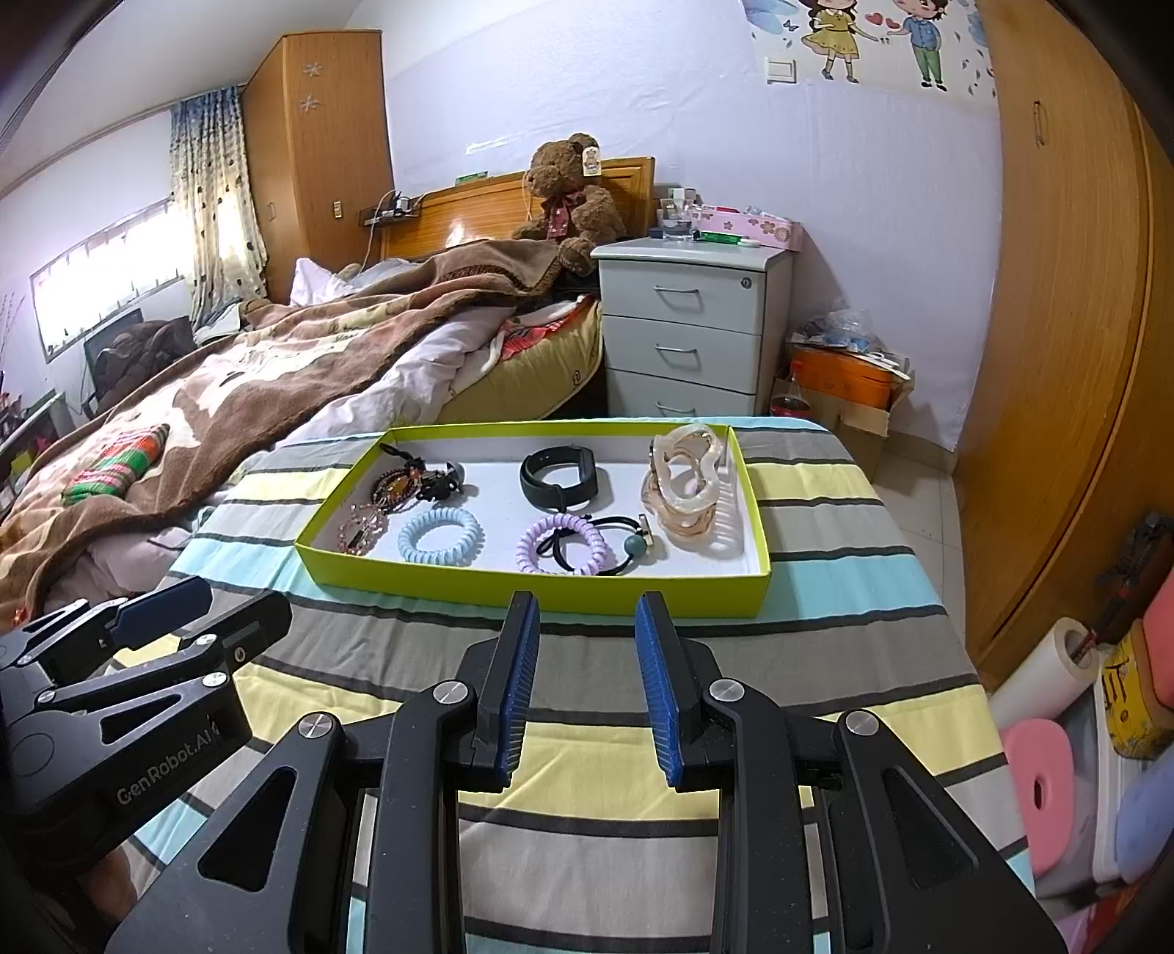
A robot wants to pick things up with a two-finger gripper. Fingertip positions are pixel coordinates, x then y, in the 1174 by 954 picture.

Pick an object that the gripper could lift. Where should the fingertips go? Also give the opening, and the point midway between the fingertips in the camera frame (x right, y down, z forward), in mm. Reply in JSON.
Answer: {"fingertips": [[637, 473], [726, 484]], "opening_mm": 59, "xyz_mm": [64, -9, 290]}

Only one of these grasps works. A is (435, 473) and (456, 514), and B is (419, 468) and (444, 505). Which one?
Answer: A

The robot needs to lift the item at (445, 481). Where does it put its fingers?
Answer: [[406, 495], [475, 500]]

